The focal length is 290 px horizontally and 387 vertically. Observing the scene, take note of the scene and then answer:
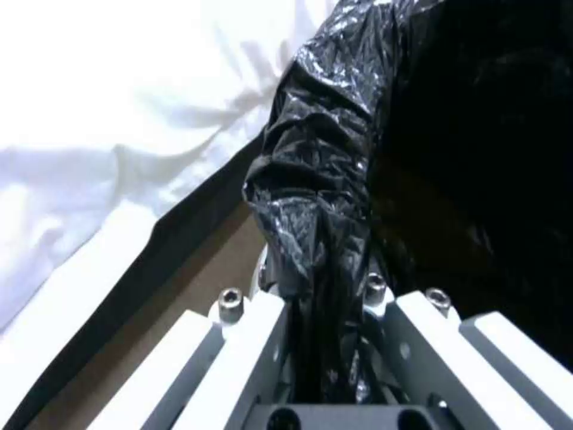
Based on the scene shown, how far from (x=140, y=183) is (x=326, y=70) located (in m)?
0.23

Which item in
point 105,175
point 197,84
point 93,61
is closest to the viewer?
point 93,61

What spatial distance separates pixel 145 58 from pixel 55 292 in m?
0.16

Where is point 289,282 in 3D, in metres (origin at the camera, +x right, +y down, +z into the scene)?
(0.001, 0.017, 0.094)

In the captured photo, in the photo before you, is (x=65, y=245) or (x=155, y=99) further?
(x=155, y=99)

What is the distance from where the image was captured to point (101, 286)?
25.1 cm

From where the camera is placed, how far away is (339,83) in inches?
4.60

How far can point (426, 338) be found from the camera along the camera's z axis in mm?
71

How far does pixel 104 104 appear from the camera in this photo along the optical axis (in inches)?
8.65

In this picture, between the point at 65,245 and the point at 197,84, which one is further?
the point at 197,84

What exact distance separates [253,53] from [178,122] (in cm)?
12.3

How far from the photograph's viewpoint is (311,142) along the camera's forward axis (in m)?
0.11

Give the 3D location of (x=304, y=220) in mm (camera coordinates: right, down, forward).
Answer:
(7, 2, 99)

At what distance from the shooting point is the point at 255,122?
423mm

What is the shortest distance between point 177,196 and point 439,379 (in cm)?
31.8

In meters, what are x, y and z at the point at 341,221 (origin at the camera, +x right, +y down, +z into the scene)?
(0.019, 0.002, 0.098)

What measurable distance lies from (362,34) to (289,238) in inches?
3.05

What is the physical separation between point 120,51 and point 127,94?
2.5 cm

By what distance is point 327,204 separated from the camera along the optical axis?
102mm

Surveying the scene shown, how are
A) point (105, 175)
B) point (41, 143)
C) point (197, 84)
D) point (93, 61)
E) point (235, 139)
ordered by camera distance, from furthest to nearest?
point (235, 139)
point (197, 84)
point (105, 175)
point (93, 61)
point (41, 143)

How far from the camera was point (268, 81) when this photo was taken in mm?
402

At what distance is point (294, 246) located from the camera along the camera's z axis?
9.5cm

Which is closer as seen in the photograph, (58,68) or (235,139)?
(58,68)
